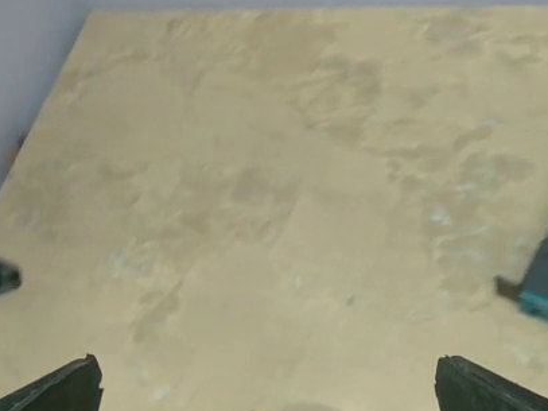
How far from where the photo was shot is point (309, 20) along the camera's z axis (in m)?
0.674

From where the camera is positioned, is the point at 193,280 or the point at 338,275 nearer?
the point at 338,275

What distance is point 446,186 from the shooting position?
524 millimetres

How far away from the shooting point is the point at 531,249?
0.473 meters

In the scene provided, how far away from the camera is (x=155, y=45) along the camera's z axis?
0.746 metres

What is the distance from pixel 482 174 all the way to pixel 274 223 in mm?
197

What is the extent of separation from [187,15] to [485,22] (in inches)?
14.33

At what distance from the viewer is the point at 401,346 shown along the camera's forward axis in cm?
47.4

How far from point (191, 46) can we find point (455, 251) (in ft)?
1.358

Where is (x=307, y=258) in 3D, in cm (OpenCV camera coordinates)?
(3.1, 4.9, 54.0)

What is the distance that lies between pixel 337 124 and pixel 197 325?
24.2 cm

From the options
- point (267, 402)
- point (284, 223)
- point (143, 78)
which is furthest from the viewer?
point (143, 78)

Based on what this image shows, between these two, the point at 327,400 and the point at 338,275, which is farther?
the point at 338,275

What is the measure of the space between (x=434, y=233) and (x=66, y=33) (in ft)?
1.935

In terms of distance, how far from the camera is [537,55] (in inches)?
21.69

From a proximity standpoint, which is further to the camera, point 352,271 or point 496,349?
point 352,271

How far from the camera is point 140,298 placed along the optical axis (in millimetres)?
583

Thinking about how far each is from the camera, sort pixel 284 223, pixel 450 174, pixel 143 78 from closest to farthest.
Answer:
pixel 450 174 < pixel 284 223 < pixel 143 78

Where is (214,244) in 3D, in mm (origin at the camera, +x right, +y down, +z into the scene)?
(-59, 39, 581)

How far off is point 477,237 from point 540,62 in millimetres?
185

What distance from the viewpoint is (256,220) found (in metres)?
0.577

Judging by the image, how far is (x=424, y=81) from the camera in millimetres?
582

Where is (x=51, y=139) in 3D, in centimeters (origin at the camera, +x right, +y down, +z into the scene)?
(-27.9, -8.2, 73.7)
